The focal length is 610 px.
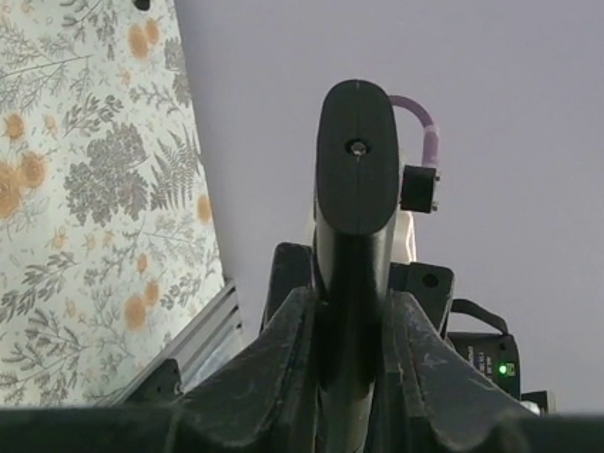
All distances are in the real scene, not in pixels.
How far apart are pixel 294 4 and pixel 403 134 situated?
21.9cm

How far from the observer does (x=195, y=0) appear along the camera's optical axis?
0.82 meters

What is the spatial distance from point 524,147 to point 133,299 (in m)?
0.51

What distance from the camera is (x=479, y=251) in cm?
82.5

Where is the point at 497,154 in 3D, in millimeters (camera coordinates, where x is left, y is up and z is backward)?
(-257, 94, -780)

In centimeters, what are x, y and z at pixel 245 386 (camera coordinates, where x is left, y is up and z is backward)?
(0.7, -2.2, -8.5)

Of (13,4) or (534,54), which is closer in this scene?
(13,4)

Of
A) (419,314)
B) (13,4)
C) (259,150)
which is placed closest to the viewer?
(419,314)

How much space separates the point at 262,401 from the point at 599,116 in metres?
0.77

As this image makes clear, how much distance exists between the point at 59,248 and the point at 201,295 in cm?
28.7

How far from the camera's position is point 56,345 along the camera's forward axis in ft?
1.84

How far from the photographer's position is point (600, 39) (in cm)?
70.4

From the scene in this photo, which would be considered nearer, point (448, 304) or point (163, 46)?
point (448, 304)

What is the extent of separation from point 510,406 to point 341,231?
0.04m

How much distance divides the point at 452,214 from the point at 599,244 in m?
0.20

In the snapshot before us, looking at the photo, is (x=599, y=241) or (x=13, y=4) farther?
(x=599, y=241)

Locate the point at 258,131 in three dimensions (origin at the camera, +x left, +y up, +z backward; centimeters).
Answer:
(5.7, 13.1, -85.6)

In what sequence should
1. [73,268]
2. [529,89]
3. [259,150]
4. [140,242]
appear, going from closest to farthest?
[73,268] → [140,242] → [529,89] → [259,150]

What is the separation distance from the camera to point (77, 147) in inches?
23.78

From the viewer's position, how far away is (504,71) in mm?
747

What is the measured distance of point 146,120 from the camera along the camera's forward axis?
2.386 feet

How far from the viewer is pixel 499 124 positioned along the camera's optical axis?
0.77 m

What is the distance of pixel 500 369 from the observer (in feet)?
1.10
